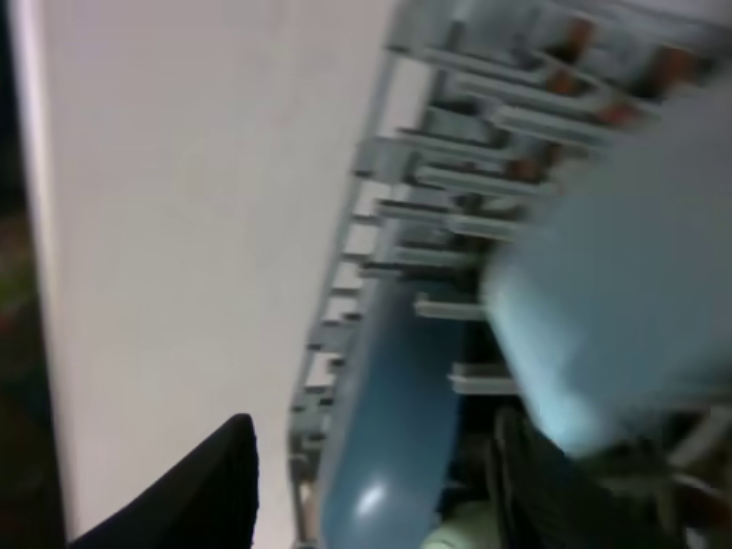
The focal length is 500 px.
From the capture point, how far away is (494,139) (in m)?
0.349

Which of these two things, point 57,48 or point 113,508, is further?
point 113,508

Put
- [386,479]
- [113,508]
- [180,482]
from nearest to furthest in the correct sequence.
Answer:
[180,482]
[386,479]
[113,508]

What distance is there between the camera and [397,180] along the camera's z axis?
39.5 cm

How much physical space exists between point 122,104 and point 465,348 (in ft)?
1.288

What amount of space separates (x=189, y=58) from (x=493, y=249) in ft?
1.068

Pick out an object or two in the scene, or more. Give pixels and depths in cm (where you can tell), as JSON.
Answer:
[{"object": "dark blue dish", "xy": [392, 412], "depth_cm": 26.0}, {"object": "light blue bowl", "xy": [674, 261]}]

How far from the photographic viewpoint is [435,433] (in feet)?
0.802

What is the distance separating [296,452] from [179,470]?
0.499 metres

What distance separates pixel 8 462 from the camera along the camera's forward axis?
153.4 cm

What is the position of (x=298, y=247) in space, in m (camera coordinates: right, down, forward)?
(-0.078, -0.031, 0.573)

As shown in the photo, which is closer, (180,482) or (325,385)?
(180,482)

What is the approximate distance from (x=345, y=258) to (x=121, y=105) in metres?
0.255

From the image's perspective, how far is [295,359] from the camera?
0.665m

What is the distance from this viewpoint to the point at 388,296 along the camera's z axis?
318mm

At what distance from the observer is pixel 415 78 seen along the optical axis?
357mm

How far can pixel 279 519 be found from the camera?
86.4 centimetres

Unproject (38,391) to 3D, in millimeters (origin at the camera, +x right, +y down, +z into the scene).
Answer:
(-1165, 416, 1747)
